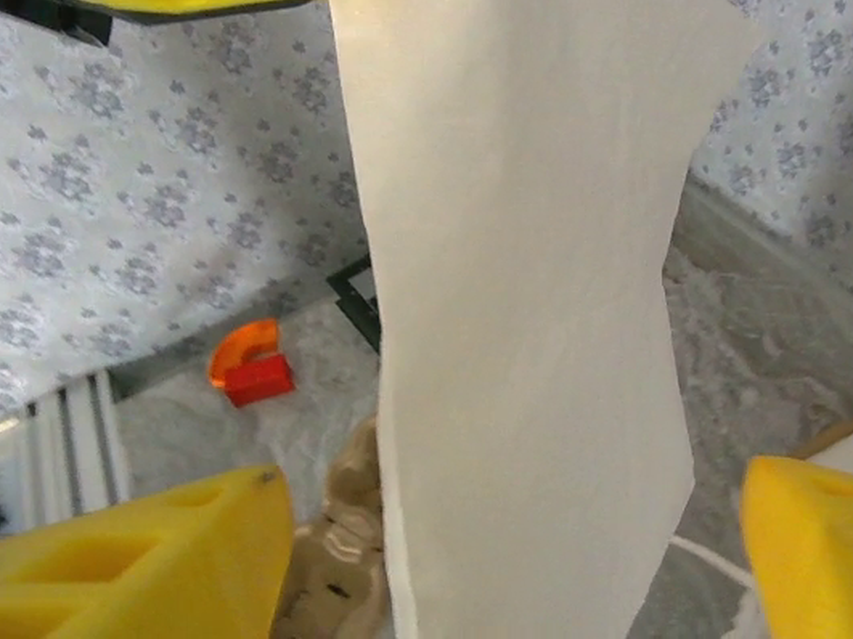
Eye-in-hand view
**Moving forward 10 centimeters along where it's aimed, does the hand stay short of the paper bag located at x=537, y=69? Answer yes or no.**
no

